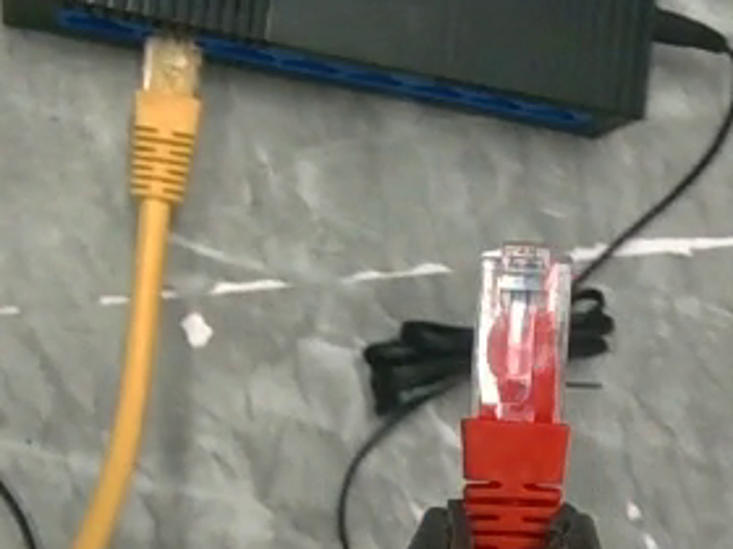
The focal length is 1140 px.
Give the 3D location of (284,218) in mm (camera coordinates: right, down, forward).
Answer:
(-18, -13, 274)

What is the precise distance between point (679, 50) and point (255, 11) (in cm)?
11.8

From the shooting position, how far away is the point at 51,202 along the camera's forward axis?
26.2 cm

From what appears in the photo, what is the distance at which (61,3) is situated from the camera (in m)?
0.242

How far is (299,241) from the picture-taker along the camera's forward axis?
10.83 inches

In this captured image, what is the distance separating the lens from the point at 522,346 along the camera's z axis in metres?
0.141

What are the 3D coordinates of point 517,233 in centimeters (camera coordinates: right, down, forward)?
(3.9, -1.0, 28.8)

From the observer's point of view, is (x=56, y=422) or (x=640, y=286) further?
(x=640, y=286)

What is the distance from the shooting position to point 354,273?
278 millimetres

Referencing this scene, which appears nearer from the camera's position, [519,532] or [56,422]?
[519,532]

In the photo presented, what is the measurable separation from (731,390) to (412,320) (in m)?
0.094

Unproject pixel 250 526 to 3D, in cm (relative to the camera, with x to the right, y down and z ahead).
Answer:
(-2.7, 5.9, 26.9)

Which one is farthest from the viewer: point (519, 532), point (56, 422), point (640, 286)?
point (640, 286)

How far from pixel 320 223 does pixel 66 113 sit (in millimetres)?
59

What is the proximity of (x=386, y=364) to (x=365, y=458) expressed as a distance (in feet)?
0.083

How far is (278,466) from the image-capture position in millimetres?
271

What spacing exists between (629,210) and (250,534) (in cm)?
12.7

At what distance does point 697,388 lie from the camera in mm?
299

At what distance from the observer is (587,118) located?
276 millimetres

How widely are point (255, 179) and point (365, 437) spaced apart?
0.216ft

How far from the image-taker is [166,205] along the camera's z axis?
0.831 feet

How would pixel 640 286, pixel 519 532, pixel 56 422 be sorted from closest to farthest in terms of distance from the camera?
pixel 519 532
pixel 56 422
pixel 640 286

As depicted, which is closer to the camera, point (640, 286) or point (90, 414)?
point (90, 414)
